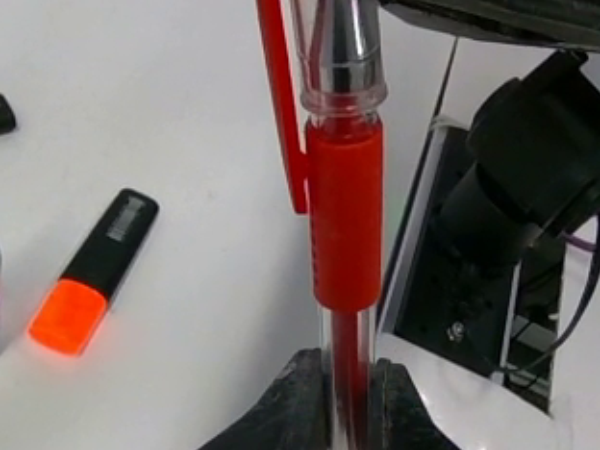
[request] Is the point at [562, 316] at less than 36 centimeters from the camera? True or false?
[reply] False.
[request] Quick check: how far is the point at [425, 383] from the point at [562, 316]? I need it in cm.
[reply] 13.8
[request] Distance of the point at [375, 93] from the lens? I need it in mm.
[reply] 95
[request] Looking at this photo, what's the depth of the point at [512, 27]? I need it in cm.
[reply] 11.6
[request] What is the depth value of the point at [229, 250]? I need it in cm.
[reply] 45.4
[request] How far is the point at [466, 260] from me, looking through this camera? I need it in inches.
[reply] 19.3
